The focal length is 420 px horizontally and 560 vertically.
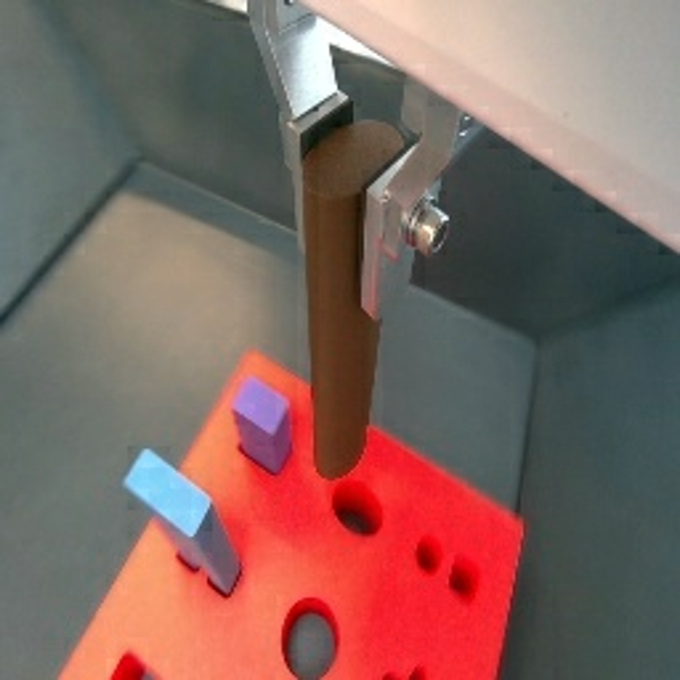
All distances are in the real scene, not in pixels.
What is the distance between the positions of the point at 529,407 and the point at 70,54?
56.2 cm

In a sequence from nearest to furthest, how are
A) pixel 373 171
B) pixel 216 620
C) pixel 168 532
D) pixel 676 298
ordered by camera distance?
pixel 373 171 < pixel 168 532 < pixel 216 620 < pixel 676 298

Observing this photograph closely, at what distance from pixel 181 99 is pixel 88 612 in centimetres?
36.4

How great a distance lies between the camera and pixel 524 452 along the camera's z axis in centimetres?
36.8

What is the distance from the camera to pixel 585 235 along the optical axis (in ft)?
1.15

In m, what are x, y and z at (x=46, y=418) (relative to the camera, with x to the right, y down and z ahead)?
(-0.251, 0.052, 0.360)

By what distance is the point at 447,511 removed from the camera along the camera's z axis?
29.3 centimetres

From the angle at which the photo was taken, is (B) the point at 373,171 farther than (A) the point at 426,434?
No

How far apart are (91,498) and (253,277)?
21.1 cm

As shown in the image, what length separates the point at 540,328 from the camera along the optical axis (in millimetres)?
408

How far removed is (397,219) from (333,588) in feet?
0.70

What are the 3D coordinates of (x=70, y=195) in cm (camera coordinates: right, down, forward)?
(-28.8, -11.9, 45.1)

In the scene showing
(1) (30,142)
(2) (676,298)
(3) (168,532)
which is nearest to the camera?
(3) (168,532)

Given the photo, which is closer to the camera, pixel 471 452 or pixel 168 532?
pixel 168 532

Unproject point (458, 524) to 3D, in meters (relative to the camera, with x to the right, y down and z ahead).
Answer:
(0.088, 0.097, 0.289)

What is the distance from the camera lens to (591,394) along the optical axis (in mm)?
345

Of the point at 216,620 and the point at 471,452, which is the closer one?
the point at 216,620

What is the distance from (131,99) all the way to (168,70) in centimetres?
7.4

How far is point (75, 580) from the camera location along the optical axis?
30.7 cm

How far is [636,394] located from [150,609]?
1.199ft

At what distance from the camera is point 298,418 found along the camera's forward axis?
1.043ft

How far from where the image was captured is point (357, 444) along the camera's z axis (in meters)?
0.21

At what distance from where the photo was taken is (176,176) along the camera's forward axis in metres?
0.50
